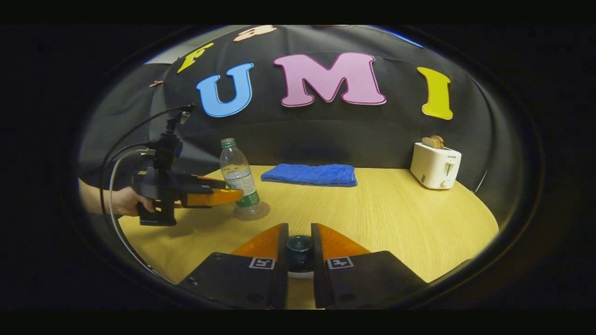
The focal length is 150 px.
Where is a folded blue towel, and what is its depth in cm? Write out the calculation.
Position in the image: (310, 174)
Edges: (263, 173), (355, 175)
Size in the image = sqrt((355 - 263)^2 + (175 - 173)^2) = 92 px
True size: about 34.8 cm
Depth = focal length * true size / size in the image = 150 * 34.8 / 92 = 56.7 cm
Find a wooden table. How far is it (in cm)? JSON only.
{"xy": [396, 223], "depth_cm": 27.0}
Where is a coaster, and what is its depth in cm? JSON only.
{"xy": [251, 211], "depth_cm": 34.7}
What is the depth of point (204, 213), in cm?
35.4
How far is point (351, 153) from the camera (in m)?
0.581
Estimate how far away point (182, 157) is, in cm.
72.7
